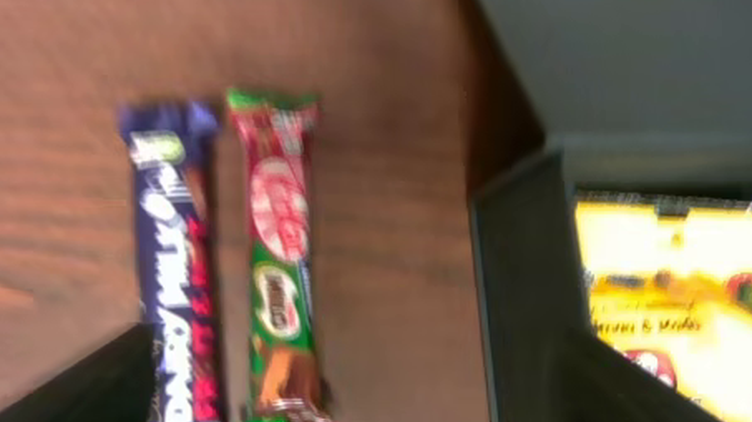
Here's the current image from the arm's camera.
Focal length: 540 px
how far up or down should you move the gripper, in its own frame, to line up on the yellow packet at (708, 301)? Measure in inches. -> 2.4in down
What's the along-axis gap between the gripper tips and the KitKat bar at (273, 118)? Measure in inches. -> Around 5.7in
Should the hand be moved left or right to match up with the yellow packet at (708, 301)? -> Right
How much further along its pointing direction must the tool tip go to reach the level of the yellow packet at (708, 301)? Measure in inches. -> Around 3.3in
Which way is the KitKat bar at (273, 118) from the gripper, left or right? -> Left
